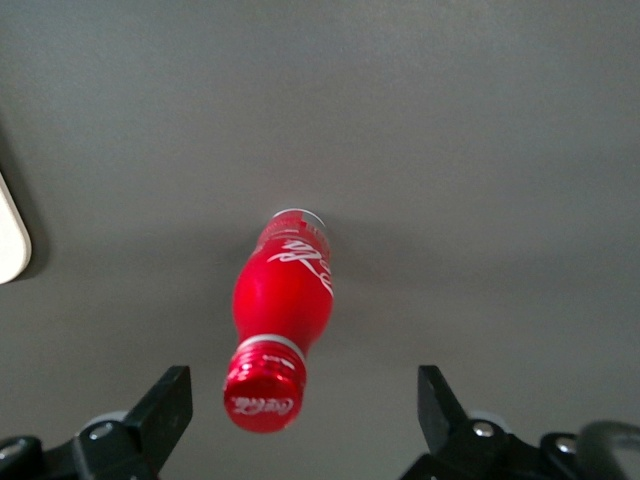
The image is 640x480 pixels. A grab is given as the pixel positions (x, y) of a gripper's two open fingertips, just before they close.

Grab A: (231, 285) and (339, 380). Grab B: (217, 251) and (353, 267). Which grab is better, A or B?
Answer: A

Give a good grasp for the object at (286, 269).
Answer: [[210, 320], [339, 338]]

